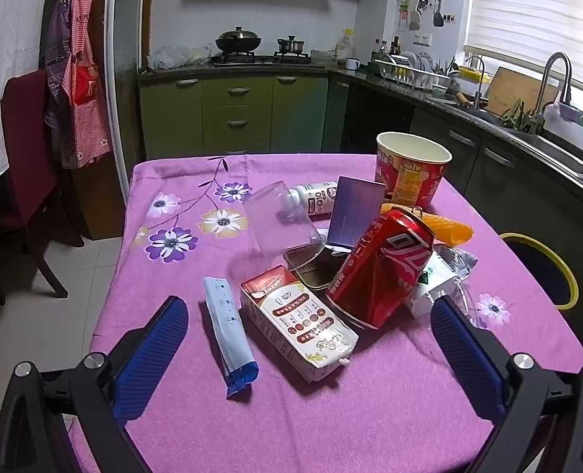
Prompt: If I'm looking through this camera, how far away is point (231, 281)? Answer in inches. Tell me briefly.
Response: From where the picture was taken, point (231, 281) is about 13 in away.

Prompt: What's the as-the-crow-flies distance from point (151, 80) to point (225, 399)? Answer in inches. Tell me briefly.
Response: The distance separating point (151, 80) and point (225, 399) is roughly 70 in.

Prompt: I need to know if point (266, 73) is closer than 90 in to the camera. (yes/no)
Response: yes

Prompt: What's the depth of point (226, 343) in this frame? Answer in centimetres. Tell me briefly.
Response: Along the camera's viewing axis, point (226, 343) is 24 cm out.

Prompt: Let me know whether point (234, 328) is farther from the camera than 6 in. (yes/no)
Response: yes

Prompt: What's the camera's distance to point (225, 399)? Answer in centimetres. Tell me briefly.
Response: The range from the camera to point (225, 399) is 22 cm.

